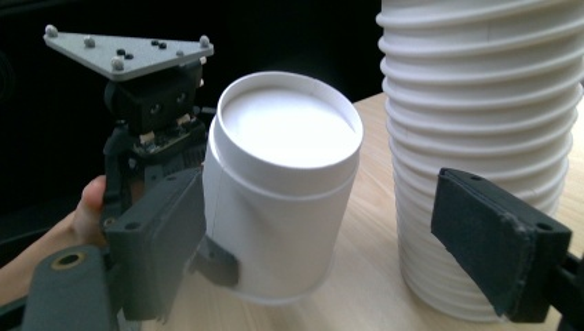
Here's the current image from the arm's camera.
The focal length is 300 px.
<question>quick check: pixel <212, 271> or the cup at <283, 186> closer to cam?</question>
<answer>The cup at <283, 186>.</answer>
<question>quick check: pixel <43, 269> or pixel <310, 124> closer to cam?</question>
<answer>Pixel <43, 269>.</answer>
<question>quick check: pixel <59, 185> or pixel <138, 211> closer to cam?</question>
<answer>Pixel <138, 211>.</answer>
